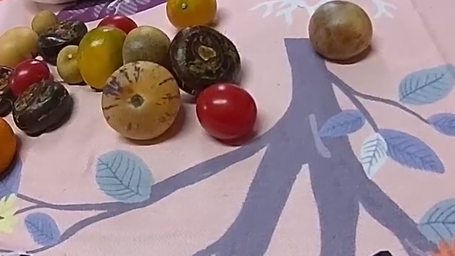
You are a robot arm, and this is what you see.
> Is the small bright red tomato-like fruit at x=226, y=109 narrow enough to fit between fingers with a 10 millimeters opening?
No.
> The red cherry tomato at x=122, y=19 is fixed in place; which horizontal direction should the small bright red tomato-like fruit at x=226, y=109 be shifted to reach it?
Left.
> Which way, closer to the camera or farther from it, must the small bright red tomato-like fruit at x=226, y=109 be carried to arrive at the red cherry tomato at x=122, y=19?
Farther.
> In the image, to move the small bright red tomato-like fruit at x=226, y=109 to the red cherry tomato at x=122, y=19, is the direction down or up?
Up.
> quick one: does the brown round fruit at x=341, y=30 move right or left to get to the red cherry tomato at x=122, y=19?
Left.
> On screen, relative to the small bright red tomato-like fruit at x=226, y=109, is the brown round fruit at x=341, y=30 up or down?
Up.
